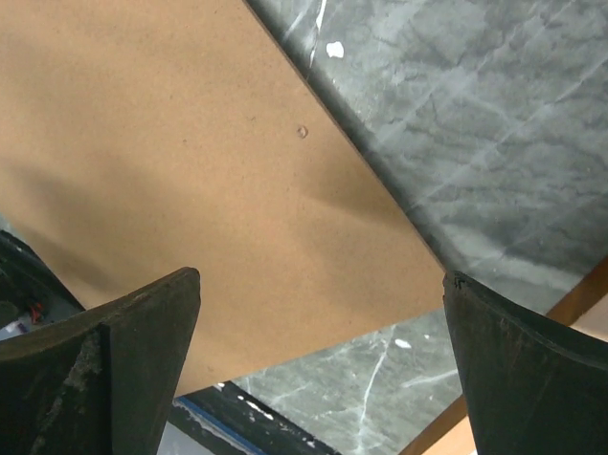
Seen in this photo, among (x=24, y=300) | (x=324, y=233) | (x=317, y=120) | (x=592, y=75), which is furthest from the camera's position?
(x=24, y=300)

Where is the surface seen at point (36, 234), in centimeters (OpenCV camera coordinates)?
(-21.1, 0.6, 34.4)

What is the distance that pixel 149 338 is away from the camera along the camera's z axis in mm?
113

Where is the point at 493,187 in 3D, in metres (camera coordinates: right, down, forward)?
(0.069, -0.015, 0.146)

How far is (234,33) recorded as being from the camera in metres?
0.17

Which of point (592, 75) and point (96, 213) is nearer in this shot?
point (592, 75)

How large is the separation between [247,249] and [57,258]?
21.0cm

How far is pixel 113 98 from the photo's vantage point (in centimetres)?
21.8

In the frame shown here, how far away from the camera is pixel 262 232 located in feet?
0.68

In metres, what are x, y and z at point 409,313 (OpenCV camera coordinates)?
(0.047, 0.038, 0.183)

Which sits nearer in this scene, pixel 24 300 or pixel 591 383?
pixel 591 383

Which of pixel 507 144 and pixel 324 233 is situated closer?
pixel 507 144

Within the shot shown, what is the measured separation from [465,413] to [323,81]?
16.0cm

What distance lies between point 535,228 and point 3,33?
28.7cm

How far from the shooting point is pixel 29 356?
74mm

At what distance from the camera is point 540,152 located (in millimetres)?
133

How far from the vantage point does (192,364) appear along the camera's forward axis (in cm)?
31.4

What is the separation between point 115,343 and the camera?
9.6 cm

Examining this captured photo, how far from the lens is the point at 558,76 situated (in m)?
0.12

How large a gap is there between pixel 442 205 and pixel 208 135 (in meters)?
0.11

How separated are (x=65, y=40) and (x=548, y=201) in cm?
23.5

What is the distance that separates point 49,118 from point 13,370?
231 millimetres

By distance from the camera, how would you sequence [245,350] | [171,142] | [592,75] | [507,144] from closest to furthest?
1. [592,75]
2. [507,144]
3. [171,142]
4. [245,350]
